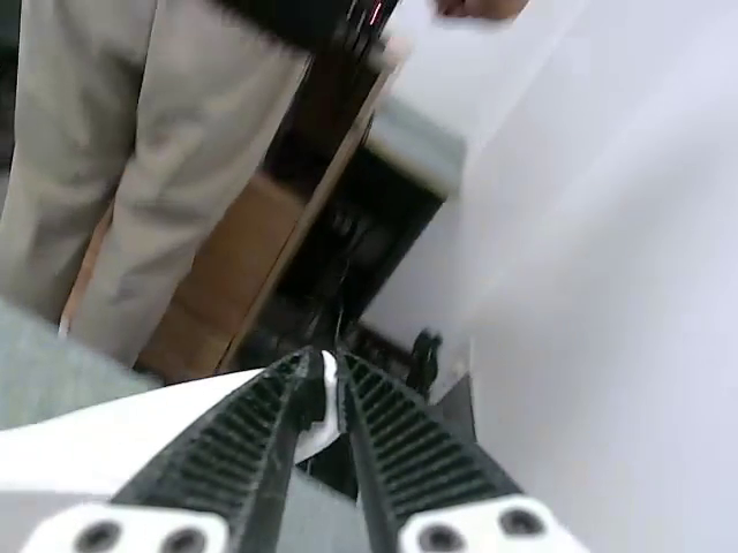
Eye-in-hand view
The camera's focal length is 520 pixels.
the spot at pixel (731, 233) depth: 77 cm
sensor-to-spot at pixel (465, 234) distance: 157 cm
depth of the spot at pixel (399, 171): 136 cm
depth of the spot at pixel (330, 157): 105 cm
